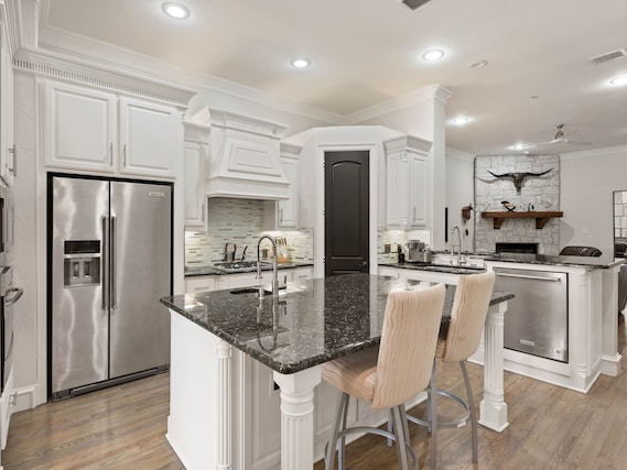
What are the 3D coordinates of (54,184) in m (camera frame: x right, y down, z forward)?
(-1.92, -0.38, 2.54)

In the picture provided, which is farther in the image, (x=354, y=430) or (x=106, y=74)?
(x=106, y=74)

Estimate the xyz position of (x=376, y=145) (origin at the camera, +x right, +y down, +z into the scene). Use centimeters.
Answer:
(80, -113, 440)

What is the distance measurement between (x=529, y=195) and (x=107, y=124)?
347 inches

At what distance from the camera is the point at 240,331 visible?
138 cm

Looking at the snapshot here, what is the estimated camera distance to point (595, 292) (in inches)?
121

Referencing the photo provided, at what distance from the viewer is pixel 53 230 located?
2544mm

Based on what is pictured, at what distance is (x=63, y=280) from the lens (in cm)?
259

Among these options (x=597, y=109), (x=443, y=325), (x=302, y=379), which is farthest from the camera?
(x=597, y=109)

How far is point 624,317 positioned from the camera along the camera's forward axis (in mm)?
5207

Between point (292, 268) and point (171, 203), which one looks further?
point (292, 268)

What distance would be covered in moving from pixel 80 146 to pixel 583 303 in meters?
4.24

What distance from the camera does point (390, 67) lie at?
390 centimetres

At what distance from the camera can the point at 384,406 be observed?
1336 mm

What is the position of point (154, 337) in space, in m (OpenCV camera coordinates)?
(-1.39, 0.89, 3.00)

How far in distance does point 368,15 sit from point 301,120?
7.41 feet

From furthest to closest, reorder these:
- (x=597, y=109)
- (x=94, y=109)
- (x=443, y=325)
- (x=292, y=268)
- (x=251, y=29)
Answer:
1. (x=597, y=109)
2. (x=292, y=268)
3. (x=251, y=29)
4. (x=94, y=109)
5. (x=443, y=325)

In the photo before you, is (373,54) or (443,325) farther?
(373,54)

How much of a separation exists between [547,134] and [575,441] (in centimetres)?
626

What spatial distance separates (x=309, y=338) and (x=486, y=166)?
28.4 ft

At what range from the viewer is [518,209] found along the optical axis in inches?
327

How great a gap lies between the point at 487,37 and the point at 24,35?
395 cm

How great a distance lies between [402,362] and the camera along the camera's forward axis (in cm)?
134
